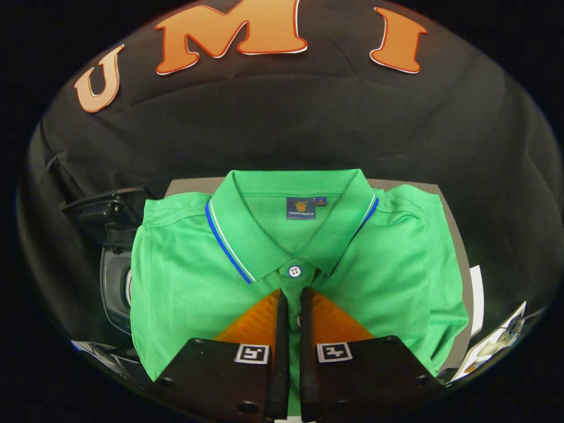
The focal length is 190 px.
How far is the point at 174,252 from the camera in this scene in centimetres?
16.3

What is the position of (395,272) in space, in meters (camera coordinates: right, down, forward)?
(0.095, 0.060, 0.132)

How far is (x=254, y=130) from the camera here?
0.509 meters

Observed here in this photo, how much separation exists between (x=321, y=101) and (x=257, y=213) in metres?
0.436

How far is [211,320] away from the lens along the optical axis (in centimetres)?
12.2

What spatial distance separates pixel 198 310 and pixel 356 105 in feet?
1.945

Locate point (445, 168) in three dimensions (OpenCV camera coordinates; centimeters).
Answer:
(69.7, -22.0, 55.9)

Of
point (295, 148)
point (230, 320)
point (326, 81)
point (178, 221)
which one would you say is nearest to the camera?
point (230, 320)

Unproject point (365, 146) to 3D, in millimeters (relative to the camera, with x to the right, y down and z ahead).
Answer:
(267, -245, 541)

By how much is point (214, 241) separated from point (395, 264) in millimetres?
166

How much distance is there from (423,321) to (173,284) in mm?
226

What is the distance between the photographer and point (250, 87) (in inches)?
15.14

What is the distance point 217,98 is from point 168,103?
166mm

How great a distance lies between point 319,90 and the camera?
1.270 ft

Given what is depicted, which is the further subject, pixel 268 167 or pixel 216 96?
pixel 268 167

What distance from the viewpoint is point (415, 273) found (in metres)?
0.128

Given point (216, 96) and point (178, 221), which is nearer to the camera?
point (178, 221)

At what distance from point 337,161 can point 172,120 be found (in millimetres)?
576

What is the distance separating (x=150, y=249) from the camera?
0.162m

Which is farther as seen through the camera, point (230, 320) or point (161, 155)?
point (161, 155)

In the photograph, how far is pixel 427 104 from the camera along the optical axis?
1.149 ft

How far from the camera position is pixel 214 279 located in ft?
0.487

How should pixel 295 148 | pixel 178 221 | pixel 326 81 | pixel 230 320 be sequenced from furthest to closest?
pixel 295 148 > pixel 326 81 > pixel 178 221 > pixel 230 320
